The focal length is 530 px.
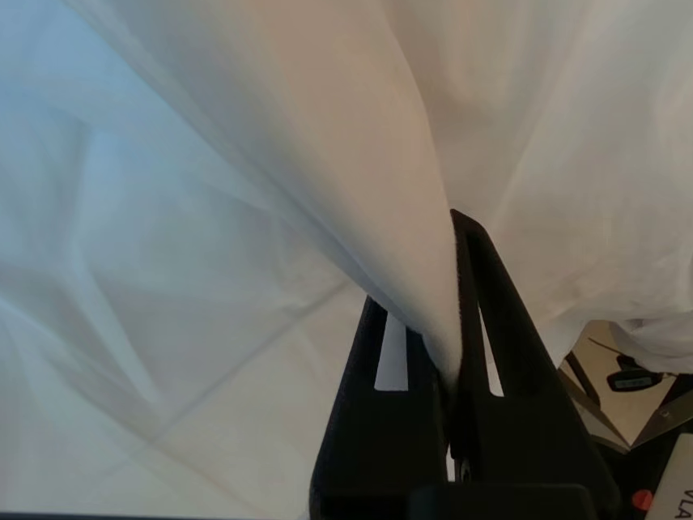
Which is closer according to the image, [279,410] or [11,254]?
[11,254]

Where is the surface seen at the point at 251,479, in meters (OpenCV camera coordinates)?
(-0.033, 0.077, 0.188)

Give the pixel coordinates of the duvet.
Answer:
(368,143)

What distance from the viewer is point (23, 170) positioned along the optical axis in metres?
0.166

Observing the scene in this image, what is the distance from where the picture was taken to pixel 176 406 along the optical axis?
177 millimetres

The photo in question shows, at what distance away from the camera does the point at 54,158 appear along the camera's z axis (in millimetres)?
169

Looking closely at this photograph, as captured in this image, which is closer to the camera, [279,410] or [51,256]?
[51,256]

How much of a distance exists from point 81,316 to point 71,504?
54mm

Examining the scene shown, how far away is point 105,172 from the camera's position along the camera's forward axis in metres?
0.173

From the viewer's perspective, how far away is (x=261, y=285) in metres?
0.194

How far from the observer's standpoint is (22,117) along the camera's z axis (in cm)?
16.7

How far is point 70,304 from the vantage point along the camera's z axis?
0.166m

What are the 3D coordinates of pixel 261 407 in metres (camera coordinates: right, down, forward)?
(-0.030, 0.053, 0.193)

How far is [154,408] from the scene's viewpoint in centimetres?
17.3

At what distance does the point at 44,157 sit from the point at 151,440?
3.69 inches

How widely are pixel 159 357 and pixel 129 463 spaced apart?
0.107ft

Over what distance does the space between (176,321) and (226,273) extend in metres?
0.023
